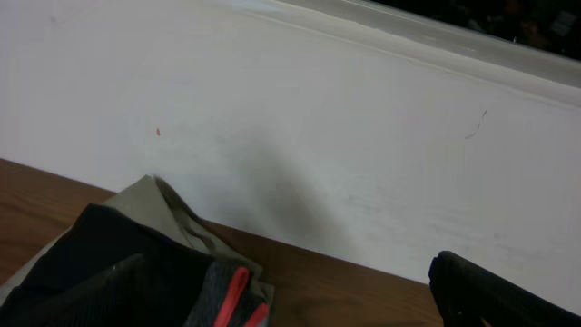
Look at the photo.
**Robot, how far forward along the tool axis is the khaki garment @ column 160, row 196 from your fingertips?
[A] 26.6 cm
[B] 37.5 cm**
[A]

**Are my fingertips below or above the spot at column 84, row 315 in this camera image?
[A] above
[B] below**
[A]

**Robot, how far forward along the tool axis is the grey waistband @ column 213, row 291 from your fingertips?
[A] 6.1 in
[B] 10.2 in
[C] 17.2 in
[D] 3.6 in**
[A]

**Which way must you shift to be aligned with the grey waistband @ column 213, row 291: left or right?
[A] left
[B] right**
[A]

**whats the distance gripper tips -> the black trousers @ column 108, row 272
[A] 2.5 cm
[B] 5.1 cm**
[B]

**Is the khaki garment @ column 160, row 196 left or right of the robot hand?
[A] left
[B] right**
[A]

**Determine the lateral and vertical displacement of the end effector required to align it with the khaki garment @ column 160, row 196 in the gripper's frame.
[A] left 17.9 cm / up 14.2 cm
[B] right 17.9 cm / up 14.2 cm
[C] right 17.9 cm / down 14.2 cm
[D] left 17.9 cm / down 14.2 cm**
[D]

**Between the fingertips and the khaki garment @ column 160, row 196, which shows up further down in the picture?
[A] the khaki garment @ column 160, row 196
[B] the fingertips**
[B]

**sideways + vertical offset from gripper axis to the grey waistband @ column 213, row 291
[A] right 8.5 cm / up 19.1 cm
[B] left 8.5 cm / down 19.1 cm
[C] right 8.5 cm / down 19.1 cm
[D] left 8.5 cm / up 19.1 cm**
[B]

